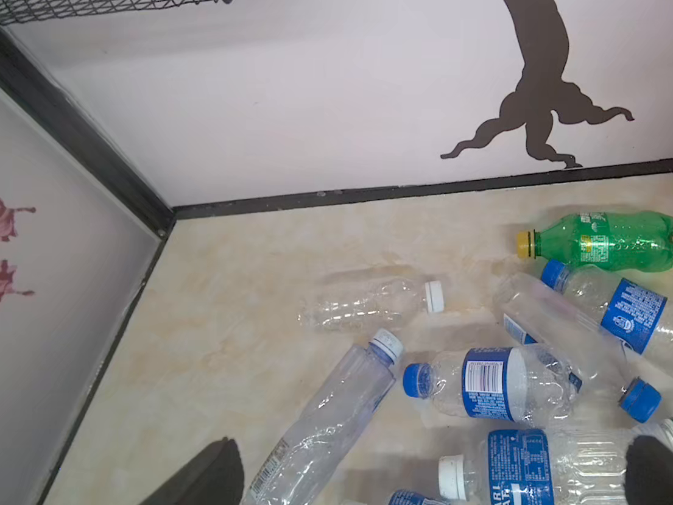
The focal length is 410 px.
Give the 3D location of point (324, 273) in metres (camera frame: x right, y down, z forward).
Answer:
(-0.009, 0.024, 0.541)

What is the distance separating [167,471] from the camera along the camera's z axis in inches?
18.58

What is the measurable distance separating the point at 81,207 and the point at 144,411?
27.6 centimetres

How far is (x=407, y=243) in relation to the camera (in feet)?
1.708

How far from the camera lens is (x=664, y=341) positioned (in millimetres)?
308

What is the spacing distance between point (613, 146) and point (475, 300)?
285 mm

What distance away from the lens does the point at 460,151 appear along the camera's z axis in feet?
1.776

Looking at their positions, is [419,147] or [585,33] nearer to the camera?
[585,33]

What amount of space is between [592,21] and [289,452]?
50.4 centimetres

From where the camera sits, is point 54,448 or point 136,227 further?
point 136,227

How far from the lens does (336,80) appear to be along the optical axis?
50.1 centimetres

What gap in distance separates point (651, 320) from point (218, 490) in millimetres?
370

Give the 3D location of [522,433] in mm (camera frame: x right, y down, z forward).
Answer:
(153, 138, 316)

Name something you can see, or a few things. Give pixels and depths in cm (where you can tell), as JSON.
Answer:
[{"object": "blue-labelled clear bottle", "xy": [523, 478]}, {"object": "plastic bottles", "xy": [508, 390], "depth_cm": 32.1}]

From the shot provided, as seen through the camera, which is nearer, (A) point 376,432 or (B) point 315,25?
(A) point 376,432

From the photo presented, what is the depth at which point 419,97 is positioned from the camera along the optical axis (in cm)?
49.4

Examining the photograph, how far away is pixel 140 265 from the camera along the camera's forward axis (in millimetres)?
703

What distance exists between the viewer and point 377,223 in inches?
21.88
